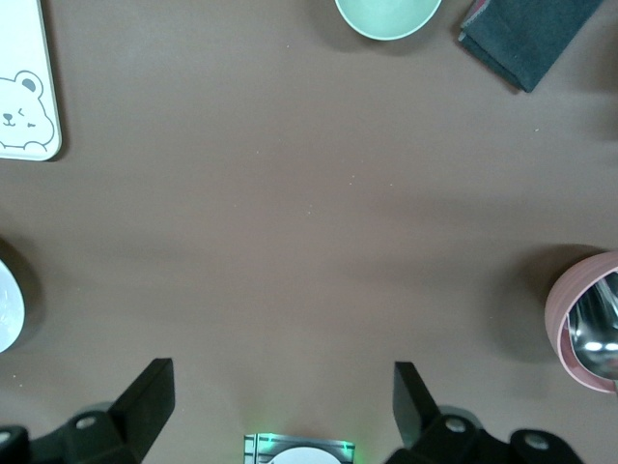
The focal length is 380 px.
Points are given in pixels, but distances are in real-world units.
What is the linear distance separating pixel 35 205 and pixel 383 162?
0.490 meters

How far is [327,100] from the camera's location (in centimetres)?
46.9

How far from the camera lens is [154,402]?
13.2 centimetres

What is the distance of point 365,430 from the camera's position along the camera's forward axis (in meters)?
0.632

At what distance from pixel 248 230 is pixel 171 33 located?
26.4 cm

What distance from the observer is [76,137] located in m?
0.493

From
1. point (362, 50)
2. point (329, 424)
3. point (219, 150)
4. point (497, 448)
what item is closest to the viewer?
point (497, 448)

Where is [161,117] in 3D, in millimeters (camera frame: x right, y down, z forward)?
(-194, -150, 481)

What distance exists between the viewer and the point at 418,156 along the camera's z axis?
1.597 ft

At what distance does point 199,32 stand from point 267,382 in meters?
0.514

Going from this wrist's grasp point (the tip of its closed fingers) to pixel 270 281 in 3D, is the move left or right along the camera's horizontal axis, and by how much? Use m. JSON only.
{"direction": "left", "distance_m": 0.049}

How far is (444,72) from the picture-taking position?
1.493 ft

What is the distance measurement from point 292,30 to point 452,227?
0.328m

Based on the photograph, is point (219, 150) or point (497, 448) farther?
point (219, 150)

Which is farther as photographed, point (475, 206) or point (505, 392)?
point (505, 392)

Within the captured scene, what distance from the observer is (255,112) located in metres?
0.476

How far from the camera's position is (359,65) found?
0.456m

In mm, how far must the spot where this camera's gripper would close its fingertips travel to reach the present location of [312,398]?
498

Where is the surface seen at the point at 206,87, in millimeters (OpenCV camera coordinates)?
(-133, -184, 469)

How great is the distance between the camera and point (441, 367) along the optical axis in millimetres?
588

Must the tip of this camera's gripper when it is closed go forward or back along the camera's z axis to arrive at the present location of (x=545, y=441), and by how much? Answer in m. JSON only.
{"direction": "back", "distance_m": 0.069}

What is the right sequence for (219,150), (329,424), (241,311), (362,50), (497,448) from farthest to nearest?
(329,424), (241,311), (219,150), (362,50), (497,448)

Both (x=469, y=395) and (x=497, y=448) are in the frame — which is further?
(x=469, y=395)

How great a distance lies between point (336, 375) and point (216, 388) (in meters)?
0.199

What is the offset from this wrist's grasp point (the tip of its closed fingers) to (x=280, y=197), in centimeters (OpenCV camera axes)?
(-3.1, -10.9, 34.6)

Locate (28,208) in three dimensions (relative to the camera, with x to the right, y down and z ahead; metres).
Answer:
(-0.402, -0.036, 0.526)

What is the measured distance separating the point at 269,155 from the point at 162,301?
0.910 feet
